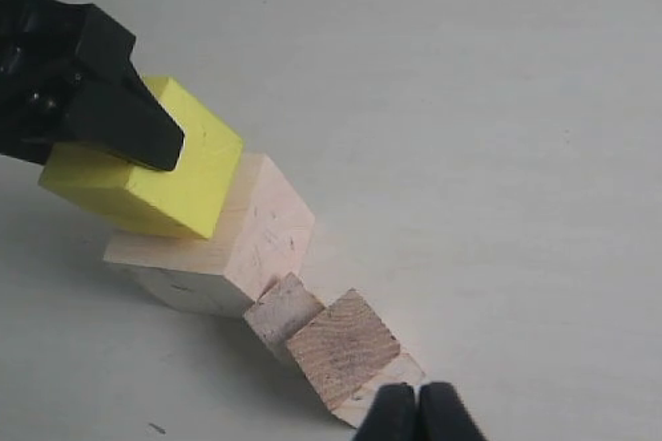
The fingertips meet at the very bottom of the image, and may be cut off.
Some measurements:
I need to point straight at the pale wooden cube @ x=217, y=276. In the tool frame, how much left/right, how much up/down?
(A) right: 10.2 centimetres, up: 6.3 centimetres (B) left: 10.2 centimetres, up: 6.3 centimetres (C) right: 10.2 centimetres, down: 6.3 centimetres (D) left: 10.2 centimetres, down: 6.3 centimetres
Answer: (D) left: 10.2 centimetres, down: 6.3 centimetres
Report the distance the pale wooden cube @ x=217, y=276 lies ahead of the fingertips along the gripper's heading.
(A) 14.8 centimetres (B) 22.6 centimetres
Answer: (B) 22.6 centimetres
